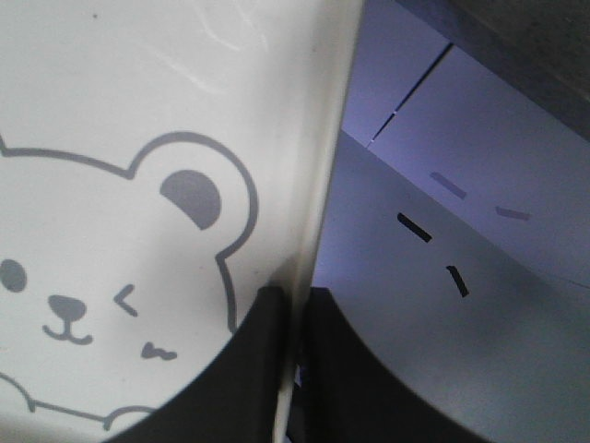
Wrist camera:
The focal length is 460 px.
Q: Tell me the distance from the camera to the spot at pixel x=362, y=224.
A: around 102.9 centimeters
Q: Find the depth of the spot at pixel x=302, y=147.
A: around 12.0 centimeters
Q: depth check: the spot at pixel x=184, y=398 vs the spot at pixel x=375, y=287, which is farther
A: the spot at pixel x=375, y=287
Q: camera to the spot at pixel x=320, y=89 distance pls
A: around 11.2 centimeters
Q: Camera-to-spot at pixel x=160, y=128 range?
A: around 12.4 centimeters
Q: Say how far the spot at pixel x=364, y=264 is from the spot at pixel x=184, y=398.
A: around 99.1 centimeters
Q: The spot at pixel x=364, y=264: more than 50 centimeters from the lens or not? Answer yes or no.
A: yes
